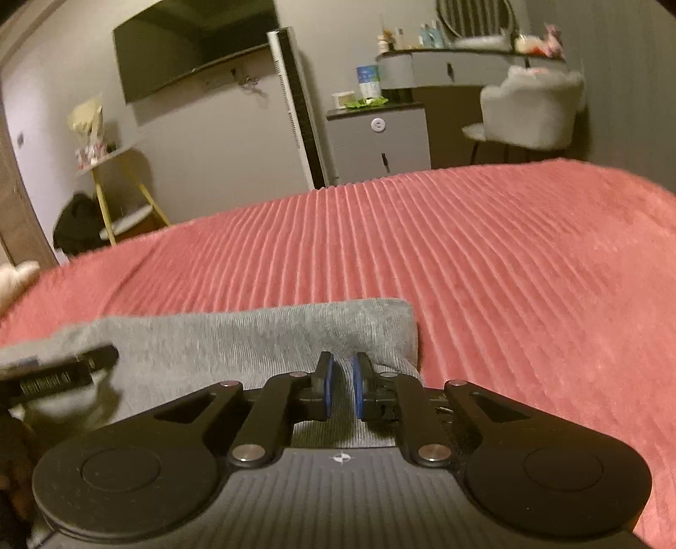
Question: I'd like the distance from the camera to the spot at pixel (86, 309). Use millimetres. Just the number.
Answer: 313

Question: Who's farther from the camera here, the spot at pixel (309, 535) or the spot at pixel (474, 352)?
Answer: spot at pixel (474, 352)

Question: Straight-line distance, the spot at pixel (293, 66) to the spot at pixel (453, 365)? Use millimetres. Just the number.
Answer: 1401

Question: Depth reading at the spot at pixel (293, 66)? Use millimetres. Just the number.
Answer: 1097

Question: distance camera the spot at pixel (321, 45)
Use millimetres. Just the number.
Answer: 1169

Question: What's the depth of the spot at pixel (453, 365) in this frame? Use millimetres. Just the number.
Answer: 171

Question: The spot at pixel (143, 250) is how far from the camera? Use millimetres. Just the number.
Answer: 418

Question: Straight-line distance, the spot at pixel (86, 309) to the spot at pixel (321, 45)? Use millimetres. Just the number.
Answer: 1492

